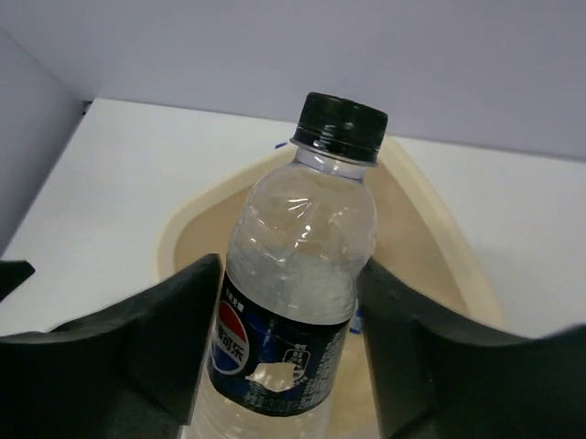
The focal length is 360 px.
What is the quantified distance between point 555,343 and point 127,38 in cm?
63.9

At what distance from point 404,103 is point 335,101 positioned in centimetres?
41.5

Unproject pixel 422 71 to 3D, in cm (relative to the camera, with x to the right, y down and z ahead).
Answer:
(14.8, -17.7, 43.6)

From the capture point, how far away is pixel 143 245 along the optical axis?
0.581 meters

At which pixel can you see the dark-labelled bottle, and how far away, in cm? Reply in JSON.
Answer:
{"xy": [302, 257], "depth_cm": 12.1}

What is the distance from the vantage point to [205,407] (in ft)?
0.462

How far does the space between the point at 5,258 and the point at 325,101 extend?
744mm

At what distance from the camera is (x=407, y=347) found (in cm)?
7.9

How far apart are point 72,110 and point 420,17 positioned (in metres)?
0.723

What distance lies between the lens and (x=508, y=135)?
19.54 inches

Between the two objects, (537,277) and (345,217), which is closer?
(345,217)

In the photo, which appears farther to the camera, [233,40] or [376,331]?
[233,40]

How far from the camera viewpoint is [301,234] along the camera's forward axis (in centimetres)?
12.2

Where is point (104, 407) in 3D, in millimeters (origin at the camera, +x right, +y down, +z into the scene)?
(-38, 37, 68)

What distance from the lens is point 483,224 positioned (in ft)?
1.598

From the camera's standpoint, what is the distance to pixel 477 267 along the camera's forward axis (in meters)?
0.215

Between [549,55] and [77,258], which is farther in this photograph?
[77,258]

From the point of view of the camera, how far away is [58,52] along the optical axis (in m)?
0.620
